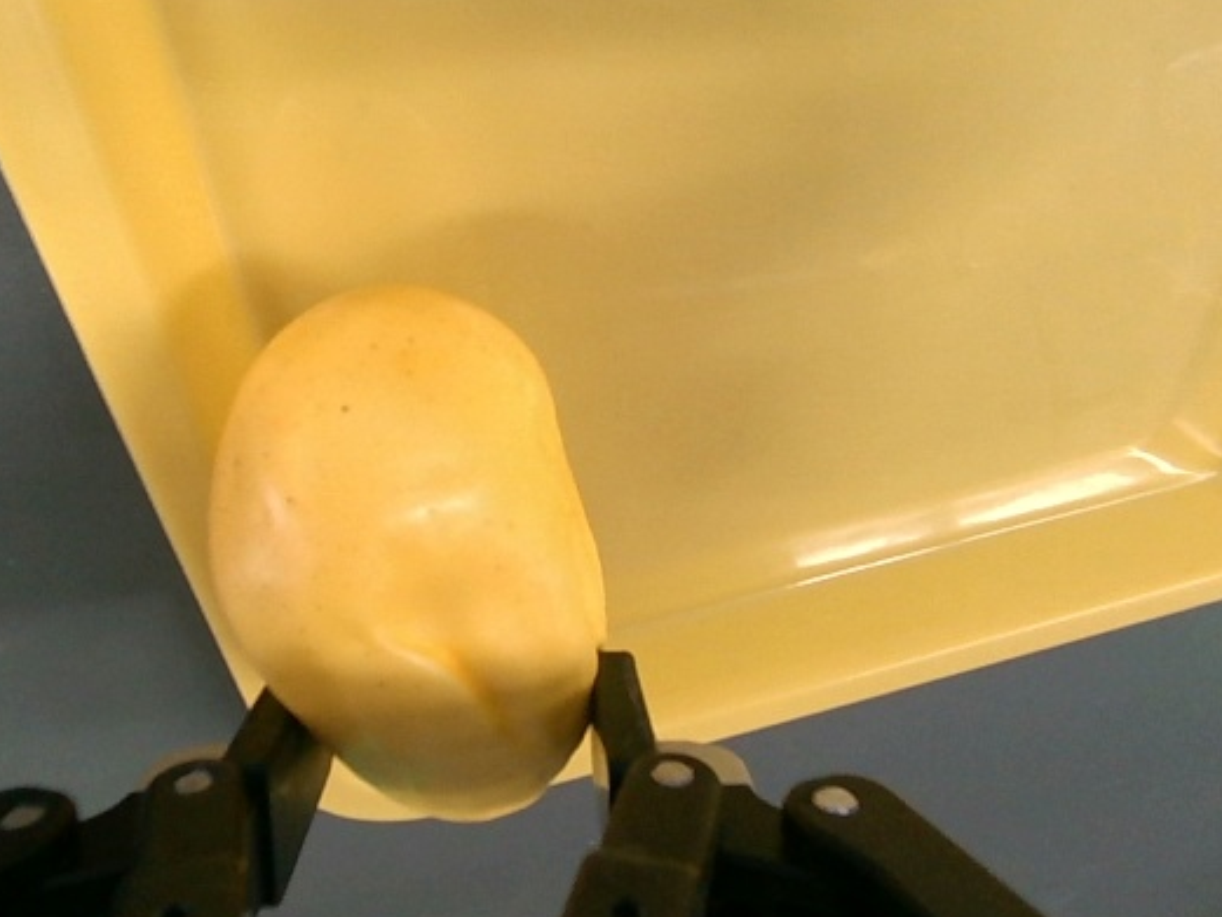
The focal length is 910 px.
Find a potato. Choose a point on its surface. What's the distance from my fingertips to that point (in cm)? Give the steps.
Where the fingertips would meet: at (459, 740), depth ~ 16.4 cm
Potato: at (406, 568), depth ~ 12.4 cm
Ahead = object depth - fingertip depth = 12.4 - 16.4 = -4.0 cm
Right of the fingertips ~ -0.5 cm
Down from the fingertips ~ -3.9 cm
Total distance = sqrt(ahead**2 + right**2 + down**2) = sqrt((-4.0)**2 + (-0.5)**2 + (-3.9)**2) = 5.6 cm
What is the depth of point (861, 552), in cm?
27.3
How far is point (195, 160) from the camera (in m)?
0.162
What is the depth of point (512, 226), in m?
0.187
